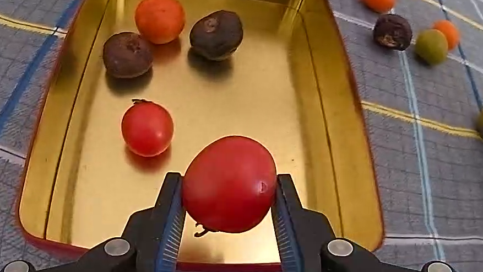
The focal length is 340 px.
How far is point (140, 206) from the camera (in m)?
0.184
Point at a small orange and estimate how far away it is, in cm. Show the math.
Pixel: (159, 18)
Edge pixels: (134, 19), (185, 19)
Size in pixels = 185 − 134 = 51 px
Actual size ≈ 3.8 cm
Distance = focal length × actual size / size in pixels = 340 × 3.8 / 51 = 25.3 cm
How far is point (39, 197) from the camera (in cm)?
15.2
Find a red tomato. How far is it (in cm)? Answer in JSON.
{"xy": [229, 185], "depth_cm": 9.9}
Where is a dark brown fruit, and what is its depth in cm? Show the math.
Pixel: (217, 33)
Edge pixels: (192, 48), (242, 24)
Size in pixels = √((242 − 192)² + (48 − 24)²) = 55 px
Actual size ≈ 4.0 cm
Distance = focal length × actual size / size in pixels = 340 × 4.0 / 55 = 24.7 cm
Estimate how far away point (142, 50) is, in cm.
22.8
